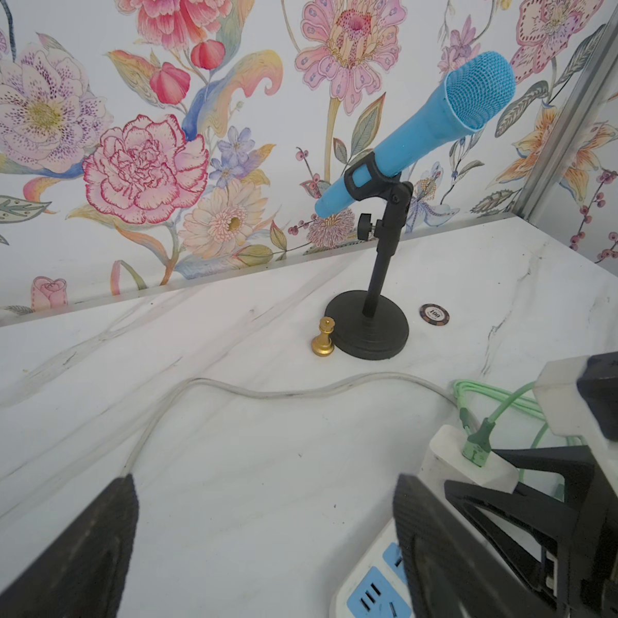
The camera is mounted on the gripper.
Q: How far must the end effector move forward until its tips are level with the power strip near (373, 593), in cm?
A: approximately 7 cm
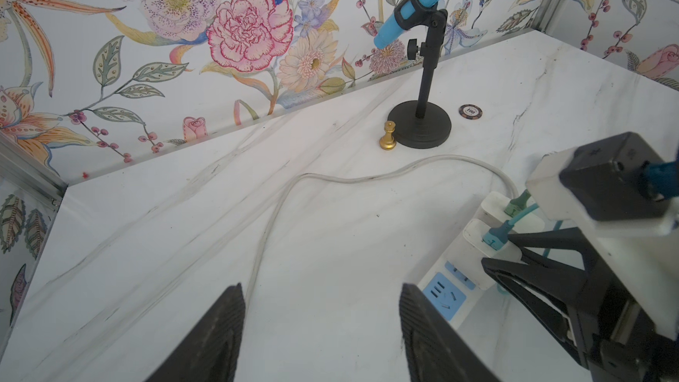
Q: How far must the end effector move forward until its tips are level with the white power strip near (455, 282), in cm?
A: approximately 13 cm
